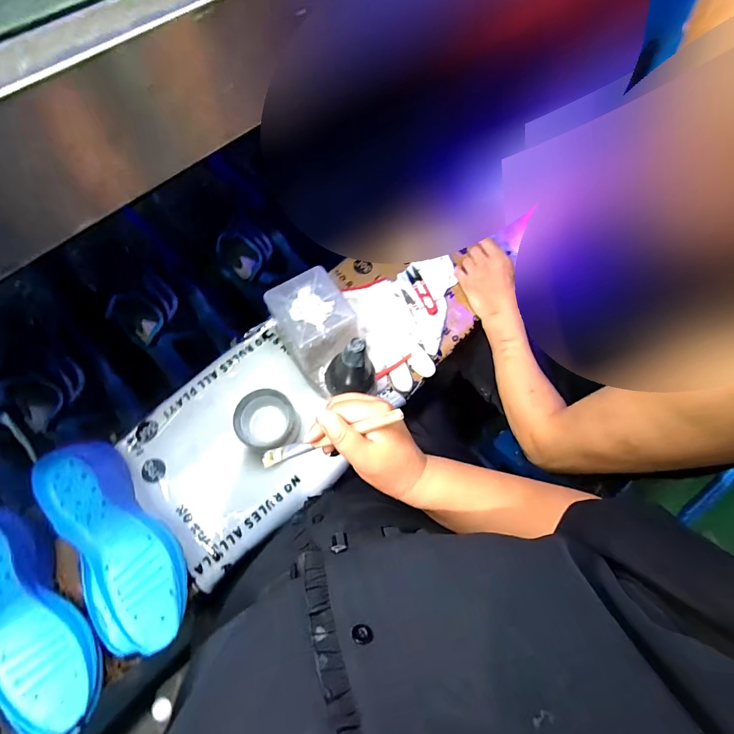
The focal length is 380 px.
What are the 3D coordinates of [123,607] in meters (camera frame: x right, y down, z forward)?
(-0.291, 0.287, 0.453)

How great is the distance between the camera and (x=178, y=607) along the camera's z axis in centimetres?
44.4

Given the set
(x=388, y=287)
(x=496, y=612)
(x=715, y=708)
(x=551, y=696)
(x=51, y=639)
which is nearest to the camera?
(x=715, y=708)

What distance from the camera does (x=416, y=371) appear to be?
2.002ft

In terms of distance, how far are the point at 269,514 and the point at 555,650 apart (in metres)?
0.406

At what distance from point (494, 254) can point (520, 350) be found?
6.41 inches

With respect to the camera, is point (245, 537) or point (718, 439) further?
point (245, 537)

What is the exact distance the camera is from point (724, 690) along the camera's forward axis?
0.156 meters

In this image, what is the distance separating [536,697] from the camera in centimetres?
18.1

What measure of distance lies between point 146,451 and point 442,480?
1.421ft

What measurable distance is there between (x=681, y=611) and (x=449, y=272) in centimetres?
54.2

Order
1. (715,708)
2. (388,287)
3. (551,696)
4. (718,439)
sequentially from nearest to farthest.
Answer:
(715,708) → (551,696) → (718,439) → (388,287)

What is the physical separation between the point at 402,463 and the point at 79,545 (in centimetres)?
41.8

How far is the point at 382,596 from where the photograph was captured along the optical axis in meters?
0.249

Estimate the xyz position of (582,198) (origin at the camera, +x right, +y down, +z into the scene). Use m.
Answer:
(0.327, -0.254, 0.576)

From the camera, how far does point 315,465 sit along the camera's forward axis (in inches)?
21.57

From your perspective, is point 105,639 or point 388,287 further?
point 388,287

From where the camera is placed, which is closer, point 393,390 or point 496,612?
point 496,612

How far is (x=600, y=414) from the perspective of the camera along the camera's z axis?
1.435ft

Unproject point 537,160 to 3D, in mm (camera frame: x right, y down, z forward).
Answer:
(281, -340, 628)

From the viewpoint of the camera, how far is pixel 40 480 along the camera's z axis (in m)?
0.466

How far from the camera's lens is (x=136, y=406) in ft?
2.103

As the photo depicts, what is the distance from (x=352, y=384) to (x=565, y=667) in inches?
14.15
